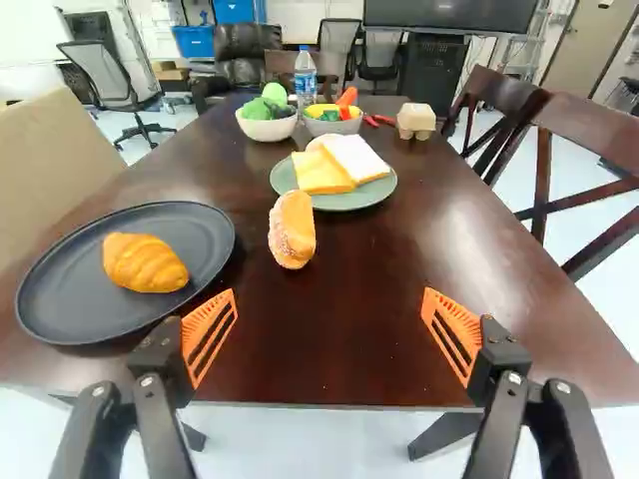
Between the green plate at (368, 195) and the table at (350, 339), the nearer to the camera turns out to be the table.
Looking through the camera, point (381, 298) is about 292 mm away.
The z-distance from the camera to the bottle at (305, 79) is 615 mm.
Looking through the camera, the orange roll at (293, 232) is about 295 mm away.
The distance separating the dark plate at (61, 300) and the orange roll at (293, 232) is roughly 286 mm.
The camera is separated from the croissant at (146, 262) by 251 mm.
Of point (213, 18) and point (518, 161), the one nearer the lens is point (518, 161).
The segment joining point (136, 232) and the table at (350, 339) has a length of 366 mm.
